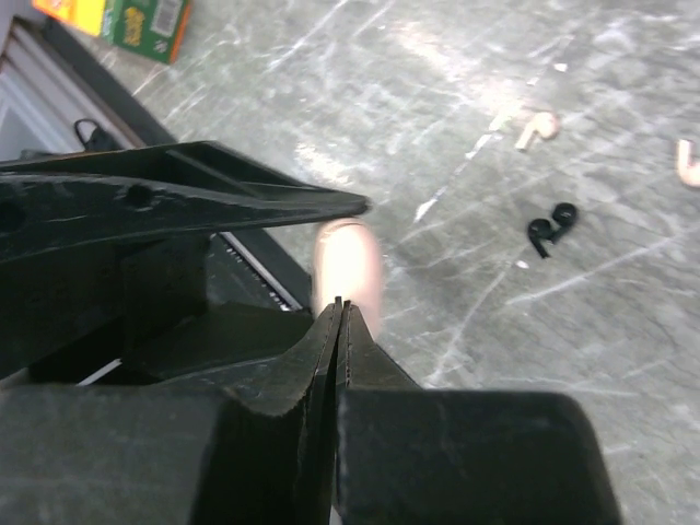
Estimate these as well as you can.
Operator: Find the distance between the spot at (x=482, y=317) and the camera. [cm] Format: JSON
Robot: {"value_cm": 34.1}
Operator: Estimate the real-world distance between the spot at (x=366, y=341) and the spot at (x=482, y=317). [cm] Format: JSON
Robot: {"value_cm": 25.6}
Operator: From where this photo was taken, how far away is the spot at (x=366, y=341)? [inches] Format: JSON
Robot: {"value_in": 4.2}
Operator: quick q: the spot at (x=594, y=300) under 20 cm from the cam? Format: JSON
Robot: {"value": false}
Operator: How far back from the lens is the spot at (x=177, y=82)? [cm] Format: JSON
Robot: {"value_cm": 44.0}
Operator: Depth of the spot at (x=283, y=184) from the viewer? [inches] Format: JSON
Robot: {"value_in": 6.7}
